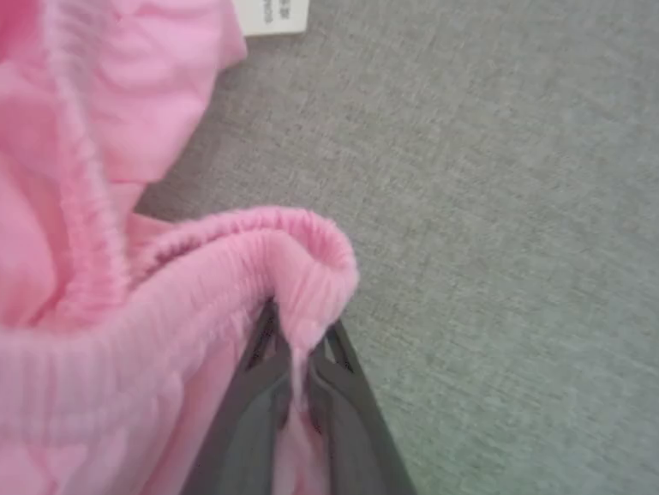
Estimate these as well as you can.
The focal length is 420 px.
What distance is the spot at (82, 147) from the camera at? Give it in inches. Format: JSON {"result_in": 3.7}
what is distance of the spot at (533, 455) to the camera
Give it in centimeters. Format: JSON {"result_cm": 9.7}
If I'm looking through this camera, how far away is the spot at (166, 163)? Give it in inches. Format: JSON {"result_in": 4.1}
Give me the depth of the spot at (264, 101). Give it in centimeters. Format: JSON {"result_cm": 11.5}
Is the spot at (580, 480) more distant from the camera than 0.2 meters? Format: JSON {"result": false}
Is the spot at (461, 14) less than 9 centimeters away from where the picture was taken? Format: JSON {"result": false}
